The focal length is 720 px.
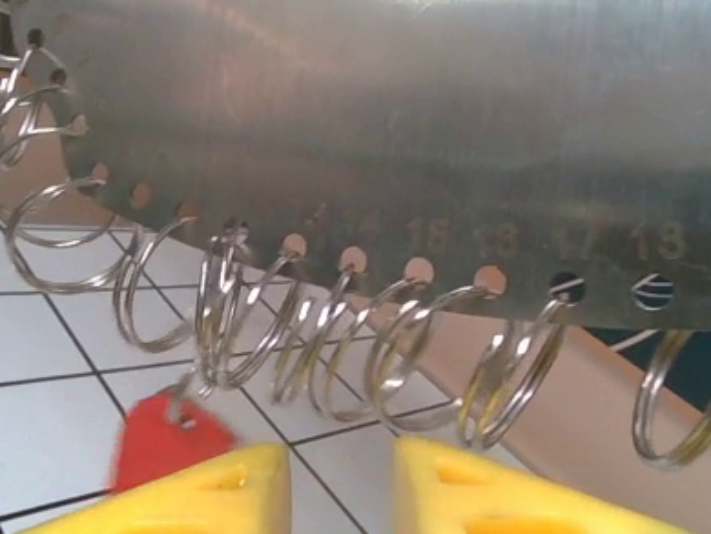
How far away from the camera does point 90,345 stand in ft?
1.69

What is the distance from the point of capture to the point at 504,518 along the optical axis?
0.07 meters

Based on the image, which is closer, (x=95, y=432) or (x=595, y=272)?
(x=595, y=272)

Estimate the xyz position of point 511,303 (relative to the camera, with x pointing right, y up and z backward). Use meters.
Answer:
(0.020, -0.004, -0.092)

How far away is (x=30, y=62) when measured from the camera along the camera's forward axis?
11.7 centimetres

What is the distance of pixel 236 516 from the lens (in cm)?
7.2

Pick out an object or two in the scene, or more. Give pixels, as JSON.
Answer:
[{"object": "keyring", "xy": [498, 379]}, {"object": "keys", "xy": [168, 441]}]

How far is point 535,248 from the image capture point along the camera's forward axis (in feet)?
0.29

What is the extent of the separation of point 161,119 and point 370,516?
416 mm

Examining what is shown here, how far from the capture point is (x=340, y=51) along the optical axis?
0.317 ft

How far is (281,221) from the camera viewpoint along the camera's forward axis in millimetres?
103

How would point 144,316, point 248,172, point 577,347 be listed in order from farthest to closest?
1. point 577,347
2. point 144,316
3. point 248,172

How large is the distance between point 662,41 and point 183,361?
19.63 inches

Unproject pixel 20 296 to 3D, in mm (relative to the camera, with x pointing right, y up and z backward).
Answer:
(-250, -22, -530)

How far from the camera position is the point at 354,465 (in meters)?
0.52

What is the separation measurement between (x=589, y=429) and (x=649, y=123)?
0.57m

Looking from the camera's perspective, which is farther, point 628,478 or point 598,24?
point 628,478

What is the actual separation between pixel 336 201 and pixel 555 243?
0.03 m
